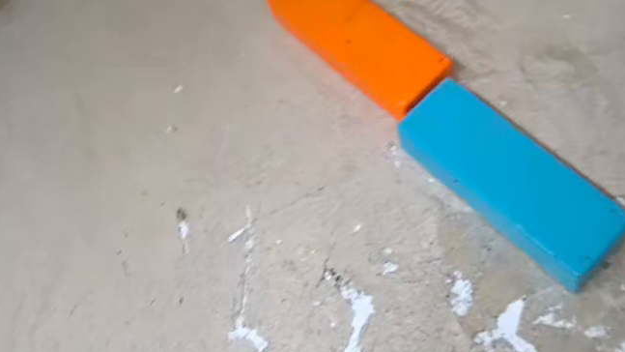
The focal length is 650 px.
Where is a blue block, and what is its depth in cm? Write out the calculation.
Position in the image: (546, 208)
Edge pixels: (420, 102), (605, 256)
Apparent size = sqrt((605 - 420)**2 + (256 - 102)**2) = 241 px
True size ~ 8.9 cm
Depth = focal length * true size / apparent size = 650 * 8.9 / 241 = 24.0 cm
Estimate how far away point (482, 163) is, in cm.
23.9
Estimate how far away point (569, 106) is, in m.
0.262
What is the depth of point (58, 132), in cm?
29.3
